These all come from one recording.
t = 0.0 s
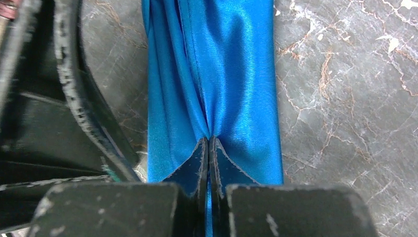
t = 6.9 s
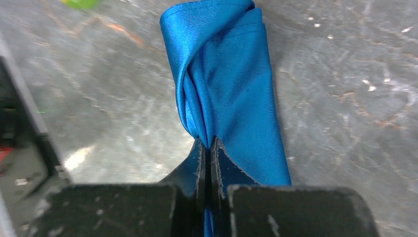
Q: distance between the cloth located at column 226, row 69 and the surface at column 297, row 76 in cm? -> 5.9 centimetres.
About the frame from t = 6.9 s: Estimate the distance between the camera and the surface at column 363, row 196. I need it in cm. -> 15.5 centimetres.
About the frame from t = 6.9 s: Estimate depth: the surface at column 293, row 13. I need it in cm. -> 17.6 centimetres.
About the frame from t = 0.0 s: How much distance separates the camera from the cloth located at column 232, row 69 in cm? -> 15.0 centimetres.
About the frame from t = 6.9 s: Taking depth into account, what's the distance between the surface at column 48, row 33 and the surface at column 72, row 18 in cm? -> 4.3 centimetres.
